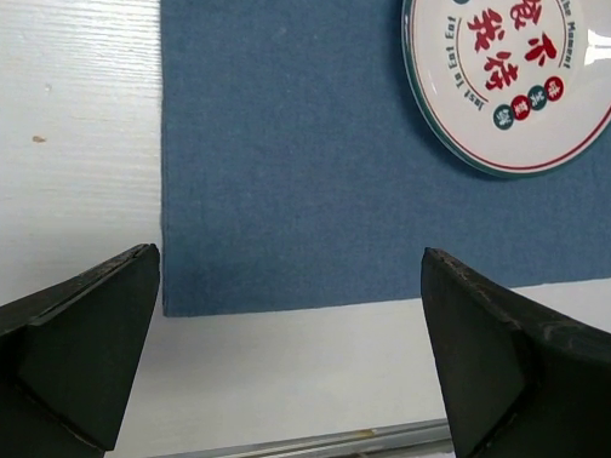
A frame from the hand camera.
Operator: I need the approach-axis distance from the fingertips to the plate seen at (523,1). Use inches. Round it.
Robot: Estimated 10 in.
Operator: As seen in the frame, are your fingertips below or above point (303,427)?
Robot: In the frame, the fingertips are above point (303,427).
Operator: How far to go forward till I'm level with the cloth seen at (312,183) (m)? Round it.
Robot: Approx. 0.13 m.
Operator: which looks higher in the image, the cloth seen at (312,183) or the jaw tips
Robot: In the image, the cloth seen at (312,183) appears higher than the jaw tips.
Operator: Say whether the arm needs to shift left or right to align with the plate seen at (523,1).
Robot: Going by the photo, right.
